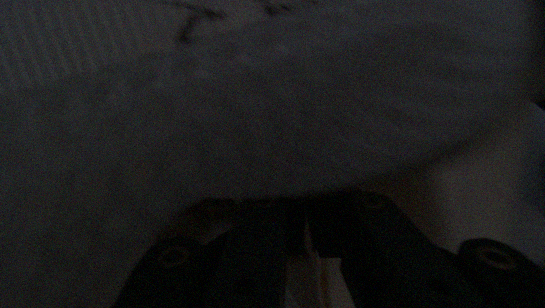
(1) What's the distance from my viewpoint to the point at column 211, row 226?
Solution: Somewhere near 11.0 centimetres.
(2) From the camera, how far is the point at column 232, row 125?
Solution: About 10.9 centimetres from the camera.
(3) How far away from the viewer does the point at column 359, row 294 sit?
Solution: Depth: 7.0 centimetres.
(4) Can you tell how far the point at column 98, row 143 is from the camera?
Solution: The point at column 98, row 143 sits about 12.1 centimetres away.
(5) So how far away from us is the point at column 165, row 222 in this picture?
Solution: 11.2 centimetres.
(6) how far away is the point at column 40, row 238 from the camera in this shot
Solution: Looks like 10.1 centimetres.
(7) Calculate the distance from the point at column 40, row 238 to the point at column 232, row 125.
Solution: ~8.1 centimetres
